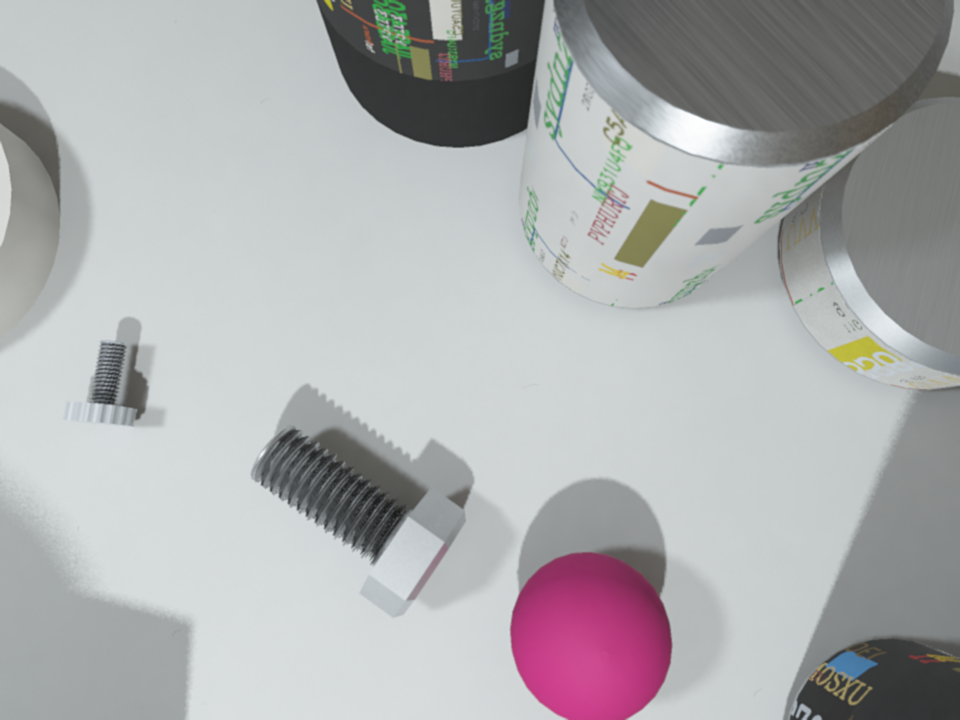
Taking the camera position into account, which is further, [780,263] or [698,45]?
[780,263]

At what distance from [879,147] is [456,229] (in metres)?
0.13

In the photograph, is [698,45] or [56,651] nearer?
[698,45]

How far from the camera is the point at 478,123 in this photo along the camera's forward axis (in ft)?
0.71

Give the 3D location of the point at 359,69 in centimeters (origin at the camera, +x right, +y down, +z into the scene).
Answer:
(-3.7, -8.9, 20.5)

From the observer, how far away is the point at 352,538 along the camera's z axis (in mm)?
193

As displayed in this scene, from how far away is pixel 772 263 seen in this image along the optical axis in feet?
0.74

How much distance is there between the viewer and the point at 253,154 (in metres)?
0.23

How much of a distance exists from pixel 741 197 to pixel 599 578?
0.10 metres

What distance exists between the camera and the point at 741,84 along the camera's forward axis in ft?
0.38

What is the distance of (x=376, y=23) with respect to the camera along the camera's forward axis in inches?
6.86

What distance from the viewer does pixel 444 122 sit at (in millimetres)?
215

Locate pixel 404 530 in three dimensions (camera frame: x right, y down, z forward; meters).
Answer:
(-0.020, 0.046, 0.179)

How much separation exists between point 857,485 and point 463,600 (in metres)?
0.13

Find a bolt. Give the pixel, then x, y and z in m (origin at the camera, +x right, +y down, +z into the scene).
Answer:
(362, 516), at (-0.033, 0.044, 0.189)

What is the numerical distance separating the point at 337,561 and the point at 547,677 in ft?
0.25

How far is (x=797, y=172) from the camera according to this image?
12.2cm

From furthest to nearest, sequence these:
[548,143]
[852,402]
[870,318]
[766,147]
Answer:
1. [852,402]
2. [870,318]
3. [548,143]
4. [766,147]
